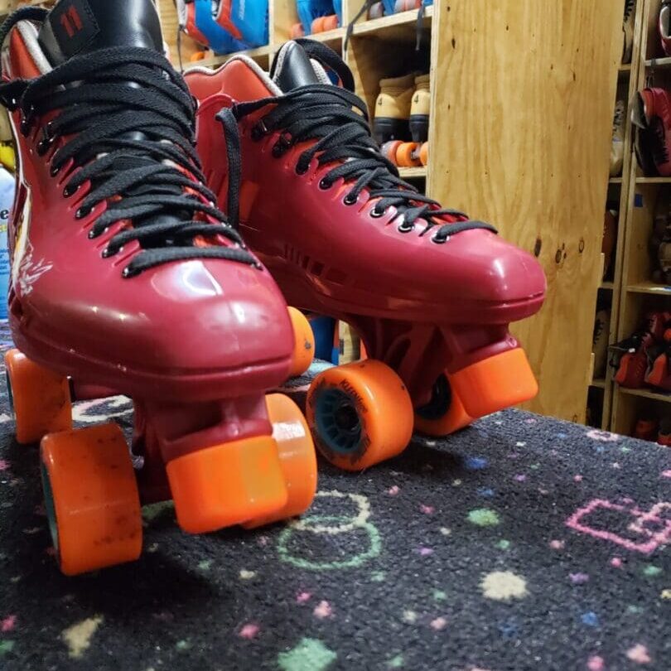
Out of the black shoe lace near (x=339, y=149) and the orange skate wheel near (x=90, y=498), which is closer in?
the orange skate wheel

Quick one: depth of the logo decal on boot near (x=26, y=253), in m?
0.531 m

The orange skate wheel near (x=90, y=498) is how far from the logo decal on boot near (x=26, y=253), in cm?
13.7 cm

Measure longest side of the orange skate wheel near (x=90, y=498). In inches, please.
2.5 in

